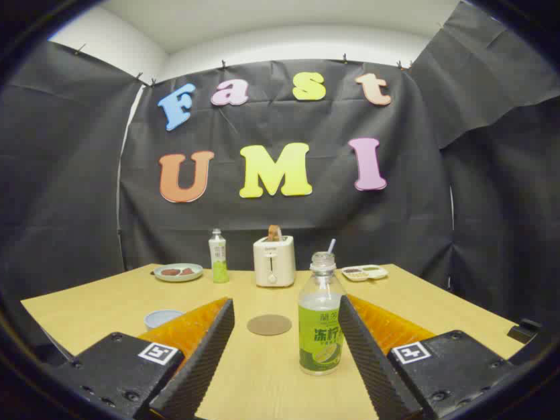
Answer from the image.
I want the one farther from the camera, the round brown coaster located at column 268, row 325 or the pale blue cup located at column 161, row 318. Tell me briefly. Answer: The round brown coaster, by depth.
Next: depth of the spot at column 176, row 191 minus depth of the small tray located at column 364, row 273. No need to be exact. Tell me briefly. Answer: 310 mm farther.
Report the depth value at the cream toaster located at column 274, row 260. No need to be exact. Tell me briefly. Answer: Maybe 668 mm.
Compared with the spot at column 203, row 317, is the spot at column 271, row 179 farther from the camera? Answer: Yep.
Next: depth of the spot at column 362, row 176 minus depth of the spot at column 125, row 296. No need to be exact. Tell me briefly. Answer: Around 469 mm deeper.
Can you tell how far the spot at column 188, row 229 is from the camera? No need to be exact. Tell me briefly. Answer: Approximately 997 mm.
